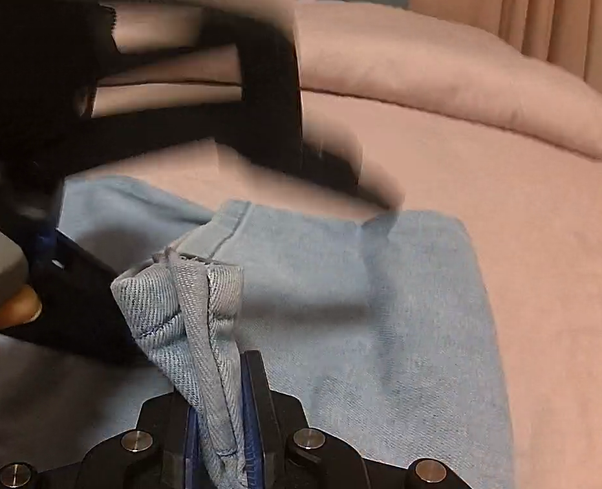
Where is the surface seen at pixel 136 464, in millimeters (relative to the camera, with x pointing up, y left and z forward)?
(-43, 30, 64)

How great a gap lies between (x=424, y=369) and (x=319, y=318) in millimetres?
47

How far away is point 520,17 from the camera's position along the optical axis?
1.04 m

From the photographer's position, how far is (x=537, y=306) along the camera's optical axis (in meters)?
0.19

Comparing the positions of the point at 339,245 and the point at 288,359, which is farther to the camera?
the point at 339,245

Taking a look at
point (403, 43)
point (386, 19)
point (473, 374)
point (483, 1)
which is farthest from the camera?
point (483, 1)

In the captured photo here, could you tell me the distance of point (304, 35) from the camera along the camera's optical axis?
1.626 feet

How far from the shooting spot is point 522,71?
19.18 inches

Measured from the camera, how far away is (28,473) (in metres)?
0.05

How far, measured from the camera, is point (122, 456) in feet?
0.21

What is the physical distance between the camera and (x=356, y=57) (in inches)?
19.23

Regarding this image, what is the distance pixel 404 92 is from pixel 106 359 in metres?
0.49

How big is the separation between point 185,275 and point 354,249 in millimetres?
104

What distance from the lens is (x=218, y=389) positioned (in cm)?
9.7

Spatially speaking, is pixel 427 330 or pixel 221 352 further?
pixel 427 330

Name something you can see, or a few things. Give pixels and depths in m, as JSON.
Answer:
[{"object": "pants", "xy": [204, 309], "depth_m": 0.106}]

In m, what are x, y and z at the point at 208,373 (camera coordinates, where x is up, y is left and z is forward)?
(-0.034, 0.023, 0.098)

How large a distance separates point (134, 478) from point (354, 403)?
0.275 feet
